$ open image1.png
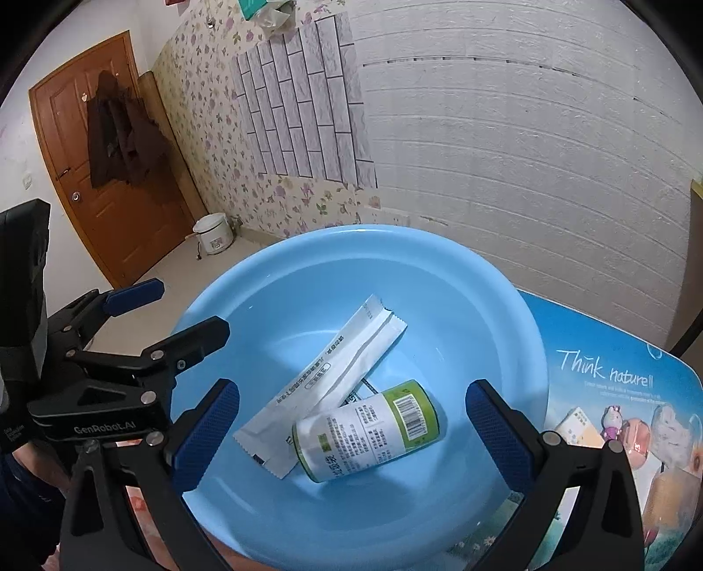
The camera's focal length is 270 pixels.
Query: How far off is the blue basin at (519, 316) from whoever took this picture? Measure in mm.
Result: 141
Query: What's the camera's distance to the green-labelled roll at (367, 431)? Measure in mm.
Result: 152
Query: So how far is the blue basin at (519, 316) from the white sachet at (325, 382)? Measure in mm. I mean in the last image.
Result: 155
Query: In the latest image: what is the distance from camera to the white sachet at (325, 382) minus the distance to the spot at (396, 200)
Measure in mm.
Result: -576
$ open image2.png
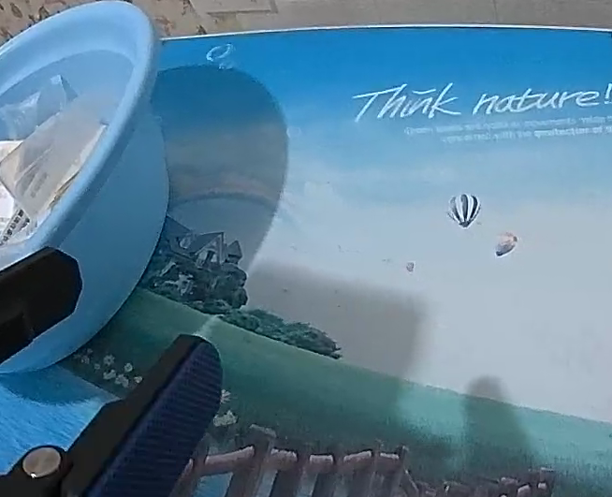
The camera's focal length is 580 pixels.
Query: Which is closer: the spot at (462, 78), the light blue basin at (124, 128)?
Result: light blue basin at (124, 128)
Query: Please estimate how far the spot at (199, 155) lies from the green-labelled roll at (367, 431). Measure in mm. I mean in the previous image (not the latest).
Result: 1886
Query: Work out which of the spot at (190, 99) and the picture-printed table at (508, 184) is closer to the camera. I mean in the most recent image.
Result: picture-printed table at (508, 184)
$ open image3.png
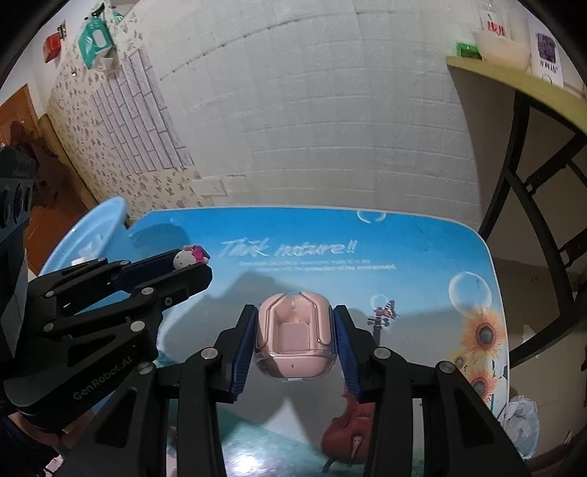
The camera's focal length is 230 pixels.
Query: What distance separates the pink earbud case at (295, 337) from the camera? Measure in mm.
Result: 100
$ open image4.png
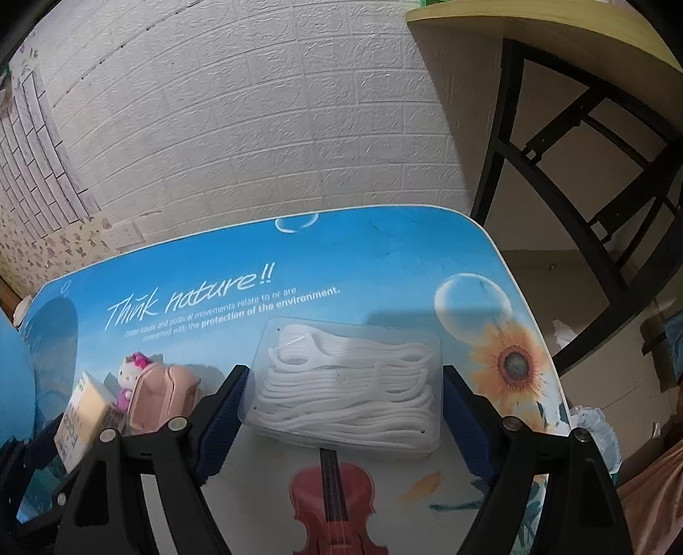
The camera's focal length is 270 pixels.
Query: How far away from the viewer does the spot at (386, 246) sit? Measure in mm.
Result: 179
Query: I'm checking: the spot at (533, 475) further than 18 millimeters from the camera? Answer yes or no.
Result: Yes
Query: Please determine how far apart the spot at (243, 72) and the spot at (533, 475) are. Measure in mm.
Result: 622
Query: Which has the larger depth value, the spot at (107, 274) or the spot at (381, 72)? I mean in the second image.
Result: spot at (381, 72)
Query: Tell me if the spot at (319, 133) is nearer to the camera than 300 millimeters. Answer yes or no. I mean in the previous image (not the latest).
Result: No
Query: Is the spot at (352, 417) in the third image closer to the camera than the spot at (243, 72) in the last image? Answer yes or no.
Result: Yes
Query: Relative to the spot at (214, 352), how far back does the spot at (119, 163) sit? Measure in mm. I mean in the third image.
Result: 886
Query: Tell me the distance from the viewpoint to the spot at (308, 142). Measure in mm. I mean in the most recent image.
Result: 534
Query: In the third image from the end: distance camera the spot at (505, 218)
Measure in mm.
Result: 255
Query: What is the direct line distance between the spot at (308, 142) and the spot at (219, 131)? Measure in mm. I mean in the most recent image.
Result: 200
